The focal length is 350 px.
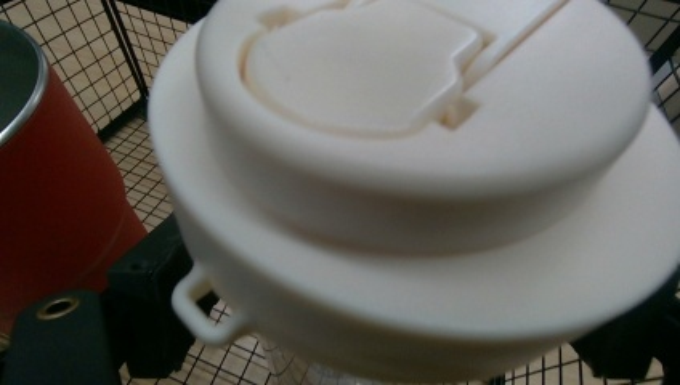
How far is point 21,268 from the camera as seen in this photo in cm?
11.0

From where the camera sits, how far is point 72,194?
11.4 cm

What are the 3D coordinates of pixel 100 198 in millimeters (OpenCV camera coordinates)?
(-90, 2, 130)

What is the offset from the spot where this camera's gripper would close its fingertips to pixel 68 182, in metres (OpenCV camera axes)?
(-0.096, -0.010, -0.001)

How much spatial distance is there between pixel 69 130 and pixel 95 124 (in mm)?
218

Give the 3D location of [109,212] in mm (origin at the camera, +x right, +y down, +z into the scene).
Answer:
(-91, 8, 138)

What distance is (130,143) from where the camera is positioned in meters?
0.278

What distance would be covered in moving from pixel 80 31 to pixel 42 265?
0.365 m

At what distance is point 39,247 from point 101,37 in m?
0.346

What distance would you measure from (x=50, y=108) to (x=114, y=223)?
58 mm

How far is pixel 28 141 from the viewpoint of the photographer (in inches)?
3.64

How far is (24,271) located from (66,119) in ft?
0.168

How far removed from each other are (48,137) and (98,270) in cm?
6.4

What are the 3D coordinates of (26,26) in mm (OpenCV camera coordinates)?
(-328, -174, 365)

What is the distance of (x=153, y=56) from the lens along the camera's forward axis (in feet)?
1.172

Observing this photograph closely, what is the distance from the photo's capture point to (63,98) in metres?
0.107

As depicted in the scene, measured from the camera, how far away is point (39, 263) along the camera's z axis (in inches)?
4.49

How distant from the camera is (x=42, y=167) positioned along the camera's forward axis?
0.326ft

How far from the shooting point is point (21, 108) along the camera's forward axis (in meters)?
0.091
